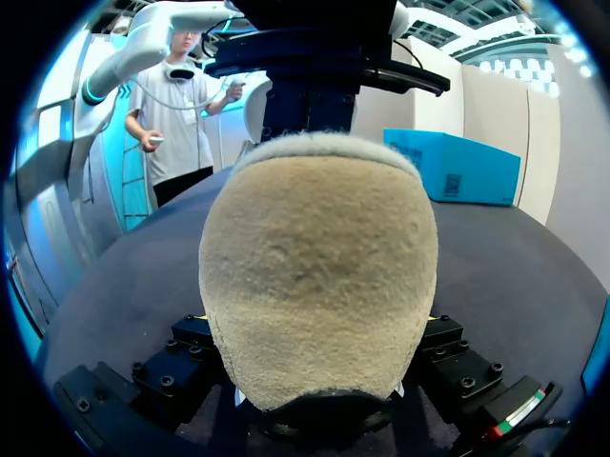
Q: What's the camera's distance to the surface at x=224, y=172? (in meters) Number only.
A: 0.682
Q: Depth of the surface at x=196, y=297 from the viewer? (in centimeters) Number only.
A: 15.4
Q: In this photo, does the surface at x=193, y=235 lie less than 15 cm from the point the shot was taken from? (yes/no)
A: No.
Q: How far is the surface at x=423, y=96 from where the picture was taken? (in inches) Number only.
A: 48.6
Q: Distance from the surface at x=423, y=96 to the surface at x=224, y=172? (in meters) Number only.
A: 1.664
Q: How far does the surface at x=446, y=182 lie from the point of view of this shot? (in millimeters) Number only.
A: 331
